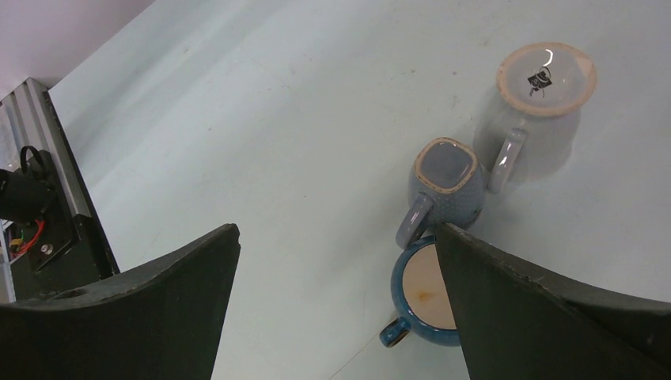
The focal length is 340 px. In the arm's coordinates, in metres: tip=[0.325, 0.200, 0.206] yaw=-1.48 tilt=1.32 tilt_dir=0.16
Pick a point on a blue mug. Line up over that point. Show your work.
Blue mug: at (420, 298)
Where the gripper would land: (394, 290)
Error right in the image ≈ 0.027 m
Error up in the image ≈ -0.015 m
Image right, in the arm's axes = (cos(yaw), sin(yaw)) = (cos(-1.48), sin(-1.48)) = (0.091, -0.996)
Image up, in the arm's axes = (-sin(yaw), cos(yaw)) = (0.996, 0.091)
Move = error right · image right + error up · image up = 0.027 · (0.091, -0.996) + (-0.015) · (0.996, 0.091) = (-0.012, -0.028) m
Goal = tip + move = (0.325, 0.200) + (-0.012, -0.028) = (0.313, 0.172) m
Distance to move = √((-0.012)² + (-0.028)²) = 0.030 m
Lined up already (within 0.02 m)? 0.030 ≥ 0.02, so no
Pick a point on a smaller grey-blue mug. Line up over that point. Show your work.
Smaller grey-blue mug: at (445, 184)
Where the gripper would land: (394, 290)
Error right in the image ≈ 0.054 m
Error up in the image ≈ 0.061 m
Image right, in the arm's axes = (cos(yaw), sin(yaw)) = (cos(-1.48), sin(-1.48)) = (0.091, -0.996)
Image up, in the arm's axes = (-sin(yaw), cos(yaw)) = (0.996, 0.091)
Move = error right · image right + error up · image up = 0.054 · (0.091, -0.996) + 0.061 · (0.996, 0.091) = (0.066, -0.048) m
Goal = tip + move = (0.325, 0.200) + (0.066, -0.048) = (0.391, 0.152) m
Distance to move = √(0.066² + (-0.048)²) = 0.082 m
Lined up already (within 0.02 m)? 0.082 ≥ 0.02, so no
